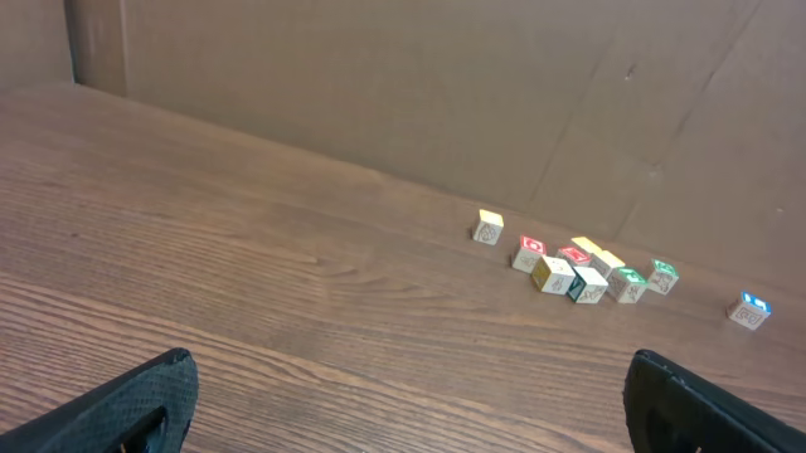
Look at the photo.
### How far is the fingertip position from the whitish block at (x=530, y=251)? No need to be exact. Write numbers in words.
Forty centimetres

